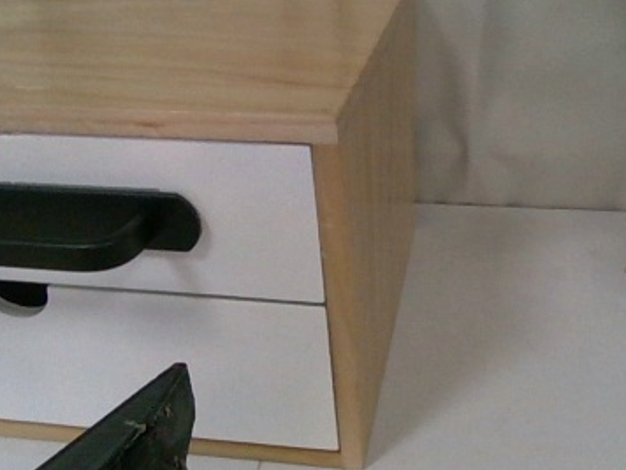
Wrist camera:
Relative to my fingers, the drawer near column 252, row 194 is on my left.
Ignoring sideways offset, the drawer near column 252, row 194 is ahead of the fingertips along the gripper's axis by 19 cm.
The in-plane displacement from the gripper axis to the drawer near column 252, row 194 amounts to 8 cm to the left and 7 cm down.
